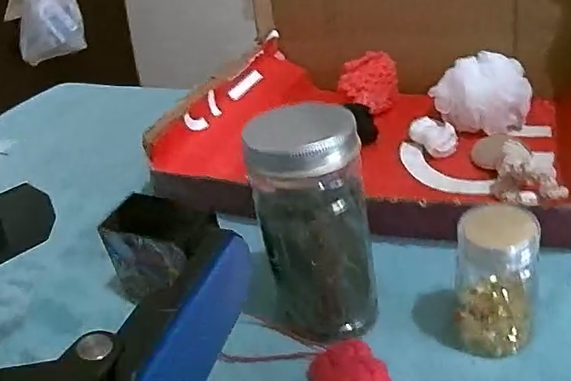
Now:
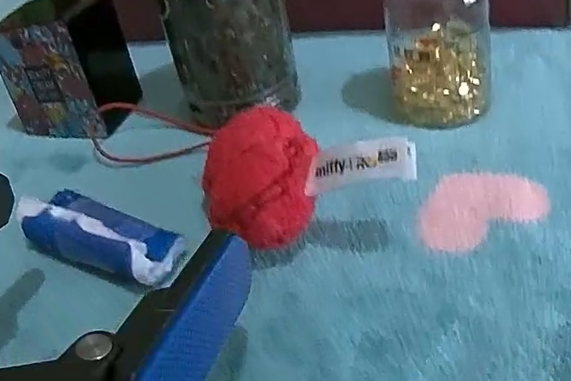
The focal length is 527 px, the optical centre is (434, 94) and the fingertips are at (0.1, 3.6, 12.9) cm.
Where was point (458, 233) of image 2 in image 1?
out of view
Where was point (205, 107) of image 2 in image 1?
[299, 318]
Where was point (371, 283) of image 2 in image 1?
out of view
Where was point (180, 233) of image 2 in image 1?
out of view
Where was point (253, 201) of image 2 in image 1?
out of view
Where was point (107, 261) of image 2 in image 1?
out of view
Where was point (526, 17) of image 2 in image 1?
[569, 240]
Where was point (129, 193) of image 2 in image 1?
out of view
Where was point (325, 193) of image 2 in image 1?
out of view
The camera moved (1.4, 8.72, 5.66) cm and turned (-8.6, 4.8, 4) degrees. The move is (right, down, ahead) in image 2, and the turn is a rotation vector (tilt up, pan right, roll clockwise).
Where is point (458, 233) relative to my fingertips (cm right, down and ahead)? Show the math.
Same point in image 1: out of view, so can't triangulate
Estimated depth ≈ 17.0 cm
Right of the camera = (x - centre x) × depth / focal length = (458 - 434) × 17.0 / 527 = 0.8 cm
Down from the camera = (y - centre y) × depth / focal length = (233 - 94) × 17.0 / 527 = 4.5 cm
From the fingertips = (right, down, depth) - fingertips = (0.8, 4.5, 17.0) - (0.1, 3.6, 12.9) = (0.7, 0.9, 4.1) cm
If I closed now, would that point be between the fingertips? no
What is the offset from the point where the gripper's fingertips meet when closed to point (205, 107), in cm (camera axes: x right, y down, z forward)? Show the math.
Same point in image 1: (299, 318)
Lens distortion: too large to triangulate
Estimated depth ≈ 22.3 cm
Right of the camera ≈ -10.4 cm
Down from the camera ≈ 0.6 cm
From the fingertips = (right, down, depth) - fingertips = (-10.4, 0.6, 22.3) - (0.1, 3.6, 12.9) = (-10.5, -3.0, 9.4) cm
If I closed now, would that point be between the fingertips? no
